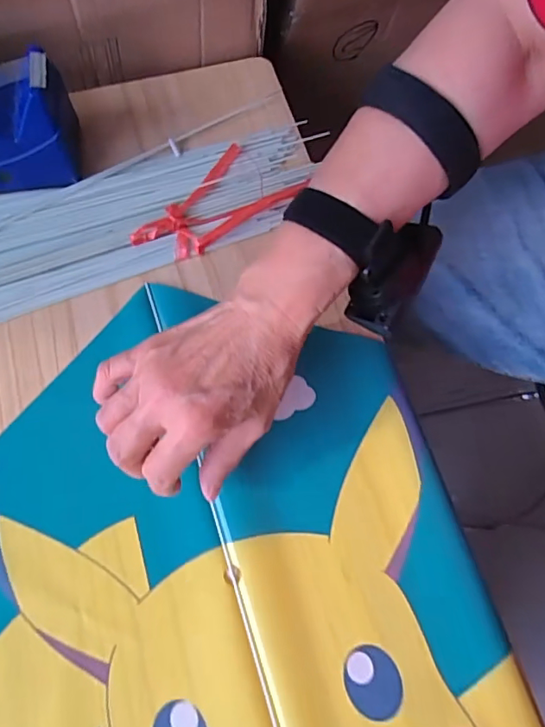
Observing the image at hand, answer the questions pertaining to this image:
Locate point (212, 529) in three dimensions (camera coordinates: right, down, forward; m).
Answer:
(-0.045, 0.103, 0.349)

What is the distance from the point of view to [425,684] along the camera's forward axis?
0.358m

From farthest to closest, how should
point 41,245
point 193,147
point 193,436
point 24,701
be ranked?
point 193,147, point 41,245, point 24,701, point 193,436

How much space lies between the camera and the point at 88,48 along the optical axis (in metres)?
0.372

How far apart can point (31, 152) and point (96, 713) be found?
14.41 inches

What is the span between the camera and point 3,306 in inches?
13.65

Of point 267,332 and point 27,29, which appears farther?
point 27,29

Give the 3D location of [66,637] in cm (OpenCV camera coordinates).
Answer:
(-13.1, 16.4, 32.5)

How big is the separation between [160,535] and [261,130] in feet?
1.085

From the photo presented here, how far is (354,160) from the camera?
263 millimetres

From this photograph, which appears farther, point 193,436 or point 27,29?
point 27,29

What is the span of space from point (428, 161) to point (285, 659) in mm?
300

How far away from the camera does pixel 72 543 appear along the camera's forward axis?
0.333 metres

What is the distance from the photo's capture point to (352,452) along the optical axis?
0.376m

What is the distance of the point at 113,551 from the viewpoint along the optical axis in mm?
337

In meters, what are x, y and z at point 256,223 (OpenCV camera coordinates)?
(-0.016, -0.119, 0.392)

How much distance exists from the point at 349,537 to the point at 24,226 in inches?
12.94

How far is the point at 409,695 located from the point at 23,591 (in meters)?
0.244

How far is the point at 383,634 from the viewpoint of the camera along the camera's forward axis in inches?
14.09

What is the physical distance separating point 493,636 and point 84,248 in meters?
0.379

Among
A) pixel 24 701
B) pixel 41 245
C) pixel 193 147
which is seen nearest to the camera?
pixel 24 701

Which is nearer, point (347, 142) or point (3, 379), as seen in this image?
point (347, 142)

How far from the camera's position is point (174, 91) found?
1.365 feet
